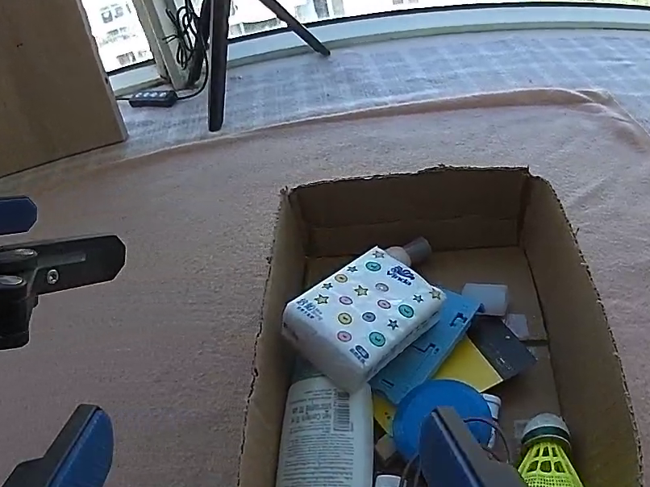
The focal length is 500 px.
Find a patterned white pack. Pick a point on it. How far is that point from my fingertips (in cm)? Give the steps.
Where the fingertips would meet: at (267, 418), depth ~ 12.9 cm
Patterned white pack: at (362, 316), depth ~ 24.4 cm
Forward = object depth - fingertip depth = 24.4 - 12.9 = 11.5 cm
Right of the fingertips ~ 4.8 cm
Down from the fingertips ~ -1.9 cm
Total distance = sqrt(forward**2 + right**2 + down**2) = sqrt(11.5**2 + 4.8**2 + (-1.9)**2) = 12.6 cm
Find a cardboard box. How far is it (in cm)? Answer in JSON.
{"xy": [492, 225], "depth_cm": 30.8}
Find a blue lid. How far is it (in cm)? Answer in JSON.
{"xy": [406, 447], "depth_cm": 22.1}
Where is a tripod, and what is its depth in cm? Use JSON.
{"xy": [214, 14], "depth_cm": 46.2}
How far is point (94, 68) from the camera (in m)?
0.490
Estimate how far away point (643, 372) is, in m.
0.234
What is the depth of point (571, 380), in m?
0.228
